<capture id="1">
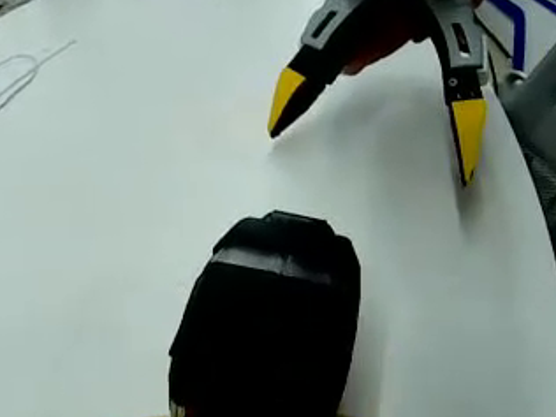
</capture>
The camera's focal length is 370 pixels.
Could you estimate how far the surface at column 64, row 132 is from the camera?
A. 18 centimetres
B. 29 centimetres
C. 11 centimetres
B
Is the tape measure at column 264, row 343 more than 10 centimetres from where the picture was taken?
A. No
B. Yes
A
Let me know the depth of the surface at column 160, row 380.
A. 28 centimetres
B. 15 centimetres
B
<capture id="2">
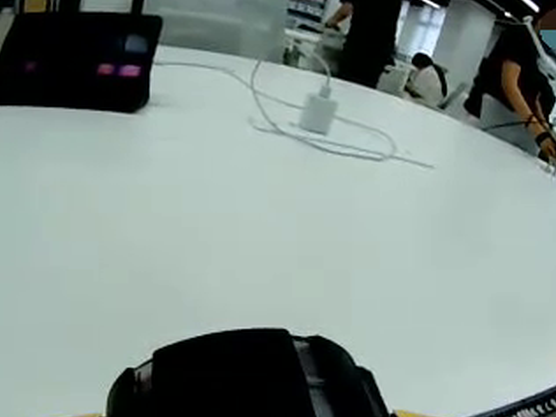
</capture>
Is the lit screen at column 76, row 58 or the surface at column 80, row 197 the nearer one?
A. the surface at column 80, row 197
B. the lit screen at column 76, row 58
A
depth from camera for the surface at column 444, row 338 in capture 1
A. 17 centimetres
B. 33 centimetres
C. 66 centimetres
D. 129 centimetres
A
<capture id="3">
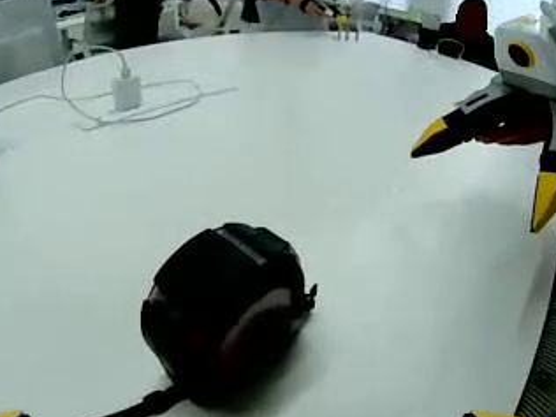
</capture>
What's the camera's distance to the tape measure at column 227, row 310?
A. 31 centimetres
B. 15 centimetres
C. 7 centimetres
B
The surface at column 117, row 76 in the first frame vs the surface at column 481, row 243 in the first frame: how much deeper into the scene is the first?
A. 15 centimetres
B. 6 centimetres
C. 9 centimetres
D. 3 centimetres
A
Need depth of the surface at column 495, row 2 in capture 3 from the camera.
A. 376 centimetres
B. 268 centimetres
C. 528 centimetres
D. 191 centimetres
A
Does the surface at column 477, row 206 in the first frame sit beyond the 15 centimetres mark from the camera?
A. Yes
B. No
A
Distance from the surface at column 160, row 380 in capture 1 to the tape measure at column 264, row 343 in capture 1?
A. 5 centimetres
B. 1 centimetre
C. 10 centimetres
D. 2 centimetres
C
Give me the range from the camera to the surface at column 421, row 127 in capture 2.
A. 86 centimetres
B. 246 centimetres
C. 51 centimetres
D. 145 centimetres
A
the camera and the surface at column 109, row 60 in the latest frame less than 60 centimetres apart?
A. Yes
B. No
B
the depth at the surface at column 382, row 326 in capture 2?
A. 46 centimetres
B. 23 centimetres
B
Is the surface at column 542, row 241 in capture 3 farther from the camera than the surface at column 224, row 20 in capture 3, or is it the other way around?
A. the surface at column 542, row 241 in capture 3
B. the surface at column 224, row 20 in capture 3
B
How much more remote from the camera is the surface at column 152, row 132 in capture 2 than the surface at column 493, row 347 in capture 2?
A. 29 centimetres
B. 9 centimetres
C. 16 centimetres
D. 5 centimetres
C
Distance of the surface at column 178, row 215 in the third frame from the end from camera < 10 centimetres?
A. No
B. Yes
A
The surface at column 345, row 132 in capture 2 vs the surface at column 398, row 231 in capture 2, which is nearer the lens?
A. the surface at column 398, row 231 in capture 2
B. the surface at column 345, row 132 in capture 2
A
